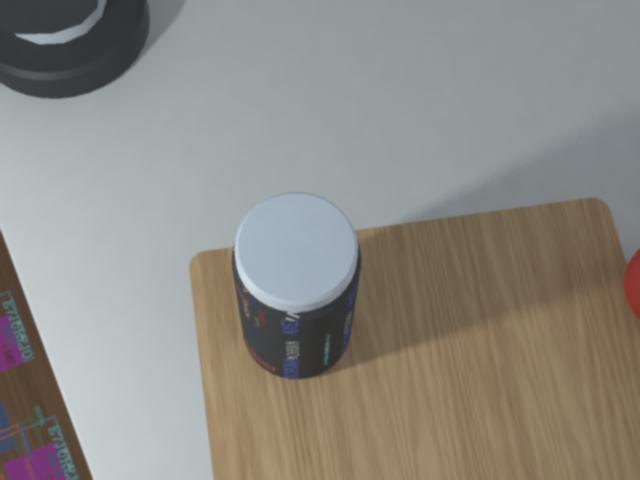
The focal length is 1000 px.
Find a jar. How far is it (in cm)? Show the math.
Location: (296, 283)
Endpoints: (235, 286), (357, 286)
Apparent size = 357 - 235 = 122 px
Actual size ≈ 7.1 cm
Distance from the camera = focal length · actual size / apparent size = 1000 · 7.1 / 122 = 58.2 cm
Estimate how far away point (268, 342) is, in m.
0.622
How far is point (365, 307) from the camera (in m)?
0.715
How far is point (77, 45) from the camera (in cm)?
75.7
